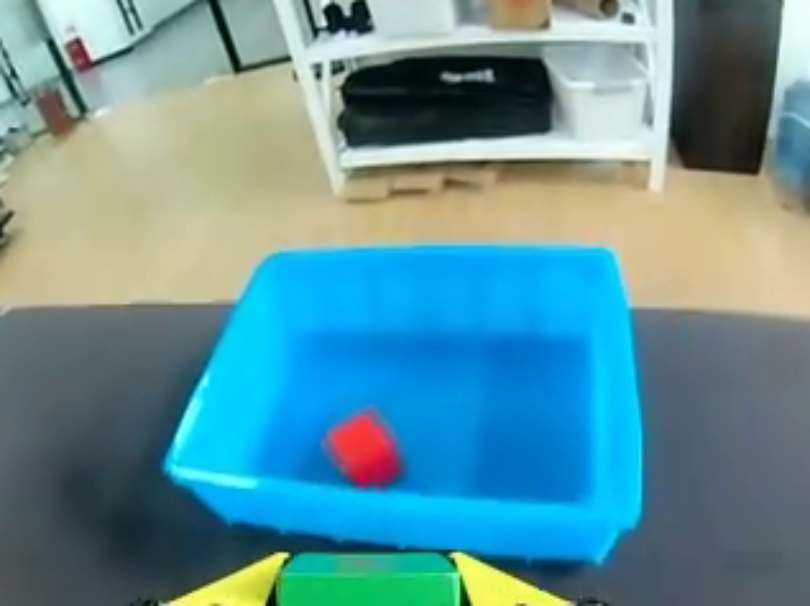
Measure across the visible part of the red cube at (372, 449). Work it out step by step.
Actual span ≈ 3.4 cm
Edge pixels: (339, 469), (394, 437)
Span in the image = sqrt((394 - 339)^2 + (469 - 437)^2) = 64 px
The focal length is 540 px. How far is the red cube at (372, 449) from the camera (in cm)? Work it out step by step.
Depth = focal length * actual span / span in the image = 540 * 3.4 / 64 = 28.7 cm
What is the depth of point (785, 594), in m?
0.212
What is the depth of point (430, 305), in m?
0.351
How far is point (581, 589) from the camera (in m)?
0.247
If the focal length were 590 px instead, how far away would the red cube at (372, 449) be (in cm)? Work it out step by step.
Depth = focal length * actual span / span in the image = 590 * 3.4 / 64 = 31.3 cm
